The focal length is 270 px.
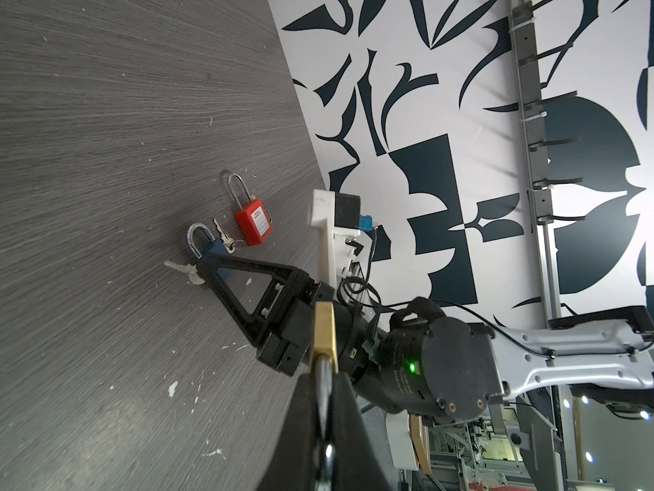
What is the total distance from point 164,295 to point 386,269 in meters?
0.629

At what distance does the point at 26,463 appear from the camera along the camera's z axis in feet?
0.493

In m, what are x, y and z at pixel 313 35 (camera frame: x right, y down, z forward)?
(-0.032, -0.447, 0.607)

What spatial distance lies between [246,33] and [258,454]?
0.570 m

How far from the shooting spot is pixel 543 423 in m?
0.670

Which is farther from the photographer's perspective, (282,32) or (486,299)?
(486,299)

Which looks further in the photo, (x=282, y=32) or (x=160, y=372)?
(x=282, y=32)

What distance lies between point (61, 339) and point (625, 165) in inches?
34.38

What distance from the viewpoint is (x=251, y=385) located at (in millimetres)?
319

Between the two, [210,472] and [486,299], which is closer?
[210,472]

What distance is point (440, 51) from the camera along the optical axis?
56.0 centimetres

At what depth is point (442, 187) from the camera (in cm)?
66.0

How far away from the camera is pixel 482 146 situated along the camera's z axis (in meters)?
0.606

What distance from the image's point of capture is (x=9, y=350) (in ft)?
0.490

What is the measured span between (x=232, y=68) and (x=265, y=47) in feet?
0.503

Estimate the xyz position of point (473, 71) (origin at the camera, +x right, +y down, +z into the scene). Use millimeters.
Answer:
(299, -335, 559)

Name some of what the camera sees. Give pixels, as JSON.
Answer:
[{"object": "small silver key", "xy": [178, 267]}]

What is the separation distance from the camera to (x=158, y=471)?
212 millimetres
